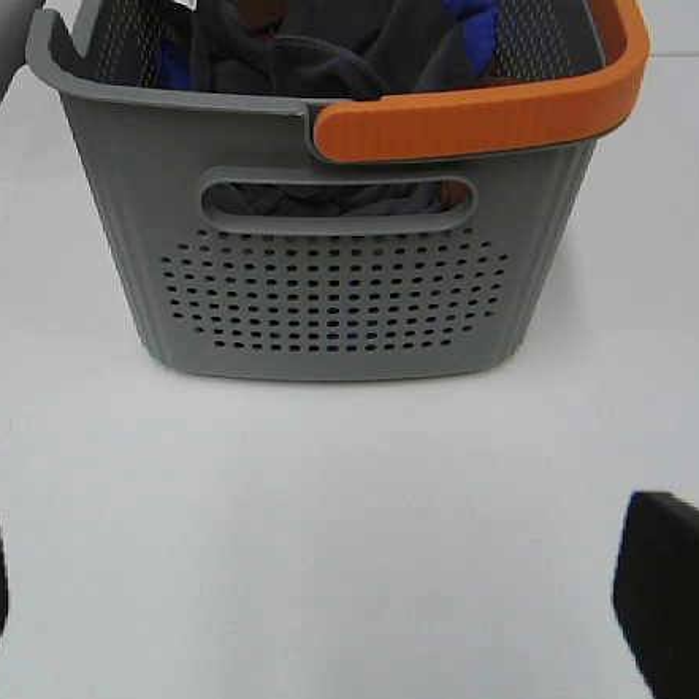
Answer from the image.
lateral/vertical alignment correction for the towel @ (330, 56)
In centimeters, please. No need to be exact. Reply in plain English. You'd go 2 centimeters right and 7 centimeters up.
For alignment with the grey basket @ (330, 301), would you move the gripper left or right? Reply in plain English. Right for the grey basket @ (330, 301).
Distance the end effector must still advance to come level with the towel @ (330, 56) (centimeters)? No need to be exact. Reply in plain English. 39 centimeters from the fingertips.
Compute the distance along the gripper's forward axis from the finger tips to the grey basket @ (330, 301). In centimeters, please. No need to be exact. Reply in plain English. It's 27 centimeters.
